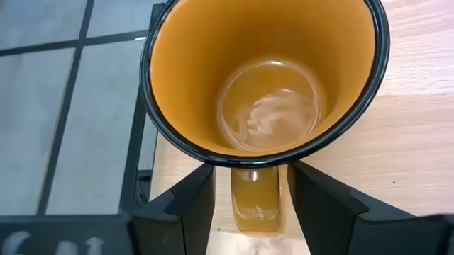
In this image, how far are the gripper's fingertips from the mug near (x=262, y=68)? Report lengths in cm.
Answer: roughly 6.9 cm
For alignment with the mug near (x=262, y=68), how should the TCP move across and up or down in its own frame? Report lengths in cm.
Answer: right 1.1 cm, up 4.2 cm
